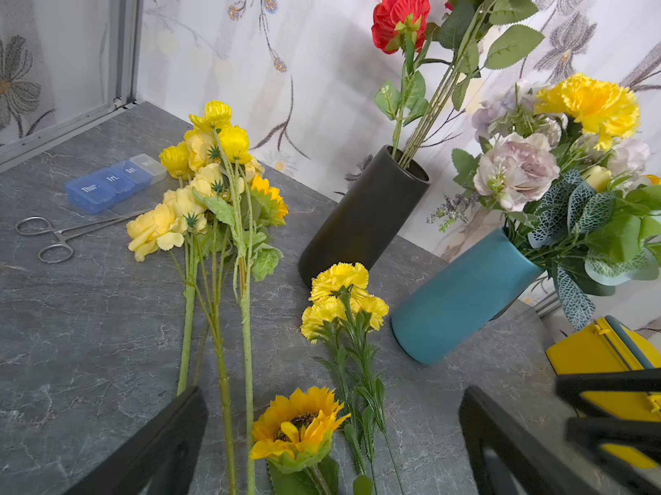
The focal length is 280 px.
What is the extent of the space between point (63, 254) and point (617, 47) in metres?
0.870

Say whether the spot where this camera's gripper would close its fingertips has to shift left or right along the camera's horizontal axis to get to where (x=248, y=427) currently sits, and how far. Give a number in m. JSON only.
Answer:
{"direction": "left", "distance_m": 0.071}

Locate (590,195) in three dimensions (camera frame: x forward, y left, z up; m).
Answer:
(0.285, -0.267, 0.050)

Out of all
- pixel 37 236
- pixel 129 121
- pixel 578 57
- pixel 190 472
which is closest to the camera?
pixel 190 472

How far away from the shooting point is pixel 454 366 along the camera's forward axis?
0.467 meters

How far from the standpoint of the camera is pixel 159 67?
49.9cm

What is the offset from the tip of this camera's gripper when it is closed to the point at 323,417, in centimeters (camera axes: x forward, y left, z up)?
(13.7, 0.6, -8.4)

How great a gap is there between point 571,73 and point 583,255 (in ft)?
1.381

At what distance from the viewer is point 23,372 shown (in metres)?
0.206

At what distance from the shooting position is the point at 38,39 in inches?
14.20

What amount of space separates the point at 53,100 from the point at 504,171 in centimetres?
58.5

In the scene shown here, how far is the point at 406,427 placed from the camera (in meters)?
0.345

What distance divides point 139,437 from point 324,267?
30.9 cm

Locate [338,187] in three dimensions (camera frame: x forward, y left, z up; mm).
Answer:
(632, -19, 128)

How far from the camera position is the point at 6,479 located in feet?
0.570

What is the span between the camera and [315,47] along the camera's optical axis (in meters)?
0.483

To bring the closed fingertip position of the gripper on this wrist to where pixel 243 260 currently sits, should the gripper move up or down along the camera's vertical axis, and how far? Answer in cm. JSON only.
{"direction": "up", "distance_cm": 3.6}

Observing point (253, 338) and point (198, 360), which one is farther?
point (253, 338)

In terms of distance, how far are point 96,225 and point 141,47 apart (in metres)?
0.360

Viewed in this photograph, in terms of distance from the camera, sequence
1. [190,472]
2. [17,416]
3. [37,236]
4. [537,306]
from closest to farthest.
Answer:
[190,472]
[17,416]
[37,236]
[537,306]

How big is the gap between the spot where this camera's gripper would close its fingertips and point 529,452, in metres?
0.056

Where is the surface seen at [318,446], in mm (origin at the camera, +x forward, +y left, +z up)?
(216, 9, -145)

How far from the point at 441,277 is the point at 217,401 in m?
0.305

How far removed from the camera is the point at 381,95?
1.069 ft

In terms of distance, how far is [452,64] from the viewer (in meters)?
0.326

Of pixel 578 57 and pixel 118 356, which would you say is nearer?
pixel 118 356
